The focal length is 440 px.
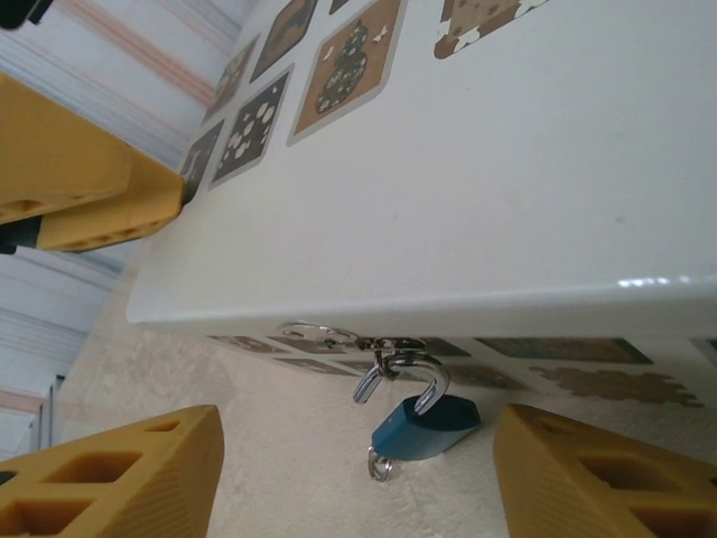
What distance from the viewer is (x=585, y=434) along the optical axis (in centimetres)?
7.7

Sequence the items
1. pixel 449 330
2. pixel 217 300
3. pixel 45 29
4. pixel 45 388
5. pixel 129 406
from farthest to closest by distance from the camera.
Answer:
pixel 45 388 > pixel 45 29 > pixel 129 406 > pixel 217 300 > pixel 449 330

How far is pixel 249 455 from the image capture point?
221 millimetres

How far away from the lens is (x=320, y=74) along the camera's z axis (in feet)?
0.396

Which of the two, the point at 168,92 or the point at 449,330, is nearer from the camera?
the point at 449,330

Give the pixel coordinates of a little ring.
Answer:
(379, 462)

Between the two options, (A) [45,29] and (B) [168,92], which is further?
(B) [168,92]

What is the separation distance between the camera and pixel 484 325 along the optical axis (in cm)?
6.3

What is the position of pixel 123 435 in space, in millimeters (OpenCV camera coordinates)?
(-41, 30, 77)

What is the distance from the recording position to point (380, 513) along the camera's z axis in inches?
5.99

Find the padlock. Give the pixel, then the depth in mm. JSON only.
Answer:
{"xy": [426, 426], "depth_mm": 123}

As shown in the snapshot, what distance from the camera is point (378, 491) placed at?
156 mm

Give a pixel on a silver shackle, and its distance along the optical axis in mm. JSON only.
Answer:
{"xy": [438, 386], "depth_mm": 115}

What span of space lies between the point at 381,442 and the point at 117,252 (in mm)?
643

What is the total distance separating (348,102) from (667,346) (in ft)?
0.256

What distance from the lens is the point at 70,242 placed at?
0.176m

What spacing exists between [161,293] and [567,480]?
132mm

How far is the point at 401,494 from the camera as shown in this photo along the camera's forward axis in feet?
0.489

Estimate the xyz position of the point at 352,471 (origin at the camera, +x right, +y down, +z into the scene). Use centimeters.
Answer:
(-0.1, 7.9, 16.8)
